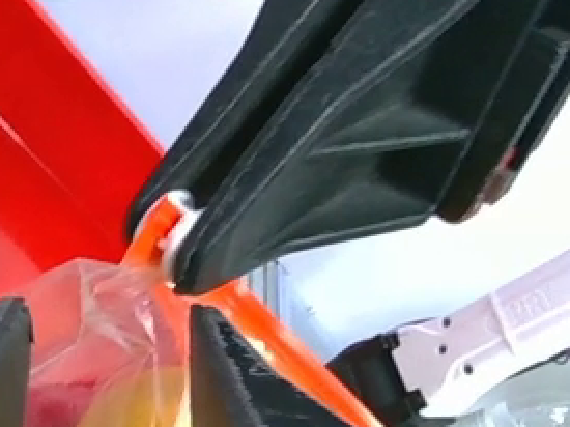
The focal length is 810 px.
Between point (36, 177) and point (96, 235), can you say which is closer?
point (36, 177)

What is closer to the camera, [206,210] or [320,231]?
[206,210]

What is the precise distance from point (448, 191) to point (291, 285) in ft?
2.494

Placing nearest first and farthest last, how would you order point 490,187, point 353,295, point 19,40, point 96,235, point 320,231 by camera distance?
point 320,231 → point 490,187 → point 19,40 → point 96,235 → point 353,295

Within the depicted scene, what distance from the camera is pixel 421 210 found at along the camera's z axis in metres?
0.206

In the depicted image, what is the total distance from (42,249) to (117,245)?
95 mm

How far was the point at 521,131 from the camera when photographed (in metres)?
0.199

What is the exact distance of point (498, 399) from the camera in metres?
0.984

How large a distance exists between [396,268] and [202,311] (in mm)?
836

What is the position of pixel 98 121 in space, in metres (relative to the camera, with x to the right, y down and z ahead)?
(-0.131, -0.065, 0.559)

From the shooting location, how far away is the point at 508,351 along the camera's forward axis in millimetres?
581

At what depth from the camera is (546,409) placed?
98.5cm

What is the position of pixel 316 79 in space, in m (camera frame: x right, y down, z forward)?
(0.005, -0.025, 0.158)

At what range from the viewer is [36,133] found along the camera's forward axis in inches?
21.92

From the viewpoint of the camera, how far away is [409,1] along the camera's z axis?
160 mm

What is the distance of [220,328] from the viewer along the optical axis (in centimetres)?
12.9

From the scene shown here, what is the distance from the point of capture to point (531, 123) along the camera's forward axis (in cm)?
20.3

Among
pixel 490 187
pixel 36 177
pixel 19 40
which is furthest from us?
pixel 36 177

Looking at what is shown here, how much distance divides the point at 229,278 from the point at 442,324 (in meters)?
0.473

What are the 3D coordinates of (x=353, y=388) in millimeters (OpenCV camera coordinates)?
(49, 131, 623)

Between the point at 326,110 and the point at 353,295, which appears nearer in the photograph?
the point at 326,110

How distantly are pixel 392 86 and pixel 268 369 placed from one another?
3.57 inches

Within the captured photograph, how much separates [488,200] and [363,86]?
6.6 cm
